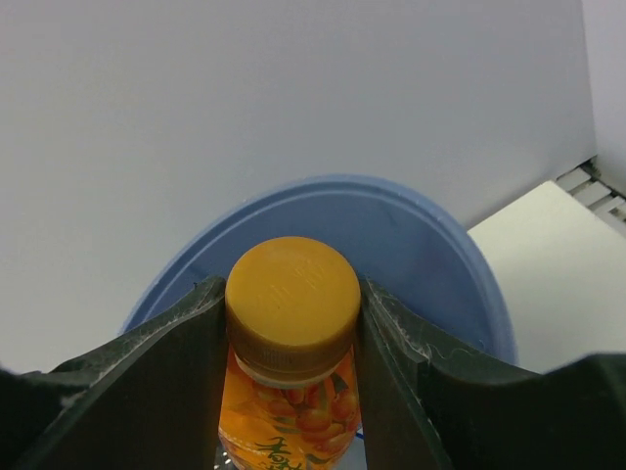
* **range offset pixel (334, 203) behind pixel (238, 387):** 14.2 cm.
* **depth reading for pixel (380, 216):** 25.4 cm.
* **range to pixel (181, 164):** 36.0 cm.
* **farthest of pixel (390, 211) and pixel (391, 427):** Pixel (390, 211).
